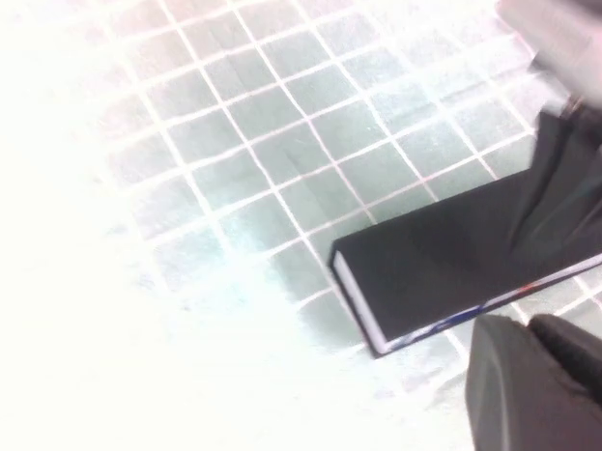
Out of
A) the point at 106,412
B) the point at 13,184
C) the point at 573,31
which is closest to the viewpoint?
the point at 573,31

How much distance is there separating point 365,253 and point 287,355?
77 mm

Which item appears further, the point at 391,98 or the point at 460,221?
the point at 391,98

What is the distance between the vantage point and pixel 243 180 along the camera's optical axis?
0.398 m

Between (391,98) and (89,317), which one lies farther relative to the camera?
(391,98)

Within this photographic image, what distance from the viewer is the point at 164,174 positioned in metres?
0.397

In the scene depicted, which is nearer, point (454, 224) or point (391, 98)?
point (454, 224)

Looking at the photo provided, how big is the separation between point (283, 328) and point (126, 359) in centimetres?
9.4

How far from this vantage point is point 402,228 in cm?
34.5

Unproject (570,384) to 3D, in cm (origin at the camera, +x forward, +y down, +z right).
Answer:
(8.3, 2.3, 3.8)

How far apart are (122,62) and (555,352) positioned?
0.412 meters

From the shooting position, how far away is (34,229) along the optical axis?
14.75 inches

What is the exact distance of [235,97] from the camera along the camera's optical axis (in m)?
0.430

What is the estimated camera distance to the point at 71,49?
1.449ft

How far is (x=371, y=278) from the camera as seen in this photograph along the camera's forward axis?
0.332 meters

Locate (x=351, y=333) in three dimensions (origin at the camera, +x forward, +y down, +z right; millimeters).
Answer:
(353, 66, 30)

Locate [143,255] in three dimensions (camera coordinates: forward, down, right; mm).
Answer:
(370, 19, -100)

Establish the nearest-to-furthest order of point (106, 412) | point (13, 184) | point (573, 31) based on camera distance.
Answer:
1. point (573, 31)
2. point (106, 412)
3. point (13, 184)

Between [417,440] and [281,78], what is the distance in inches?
10.60

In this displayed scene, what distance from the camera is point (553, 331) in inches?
3.99

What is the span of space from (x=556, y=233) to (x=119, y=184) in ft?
0.886

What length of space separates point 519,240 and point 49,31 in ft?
1.212

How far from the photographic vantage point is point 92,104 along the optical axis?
42.0 cm
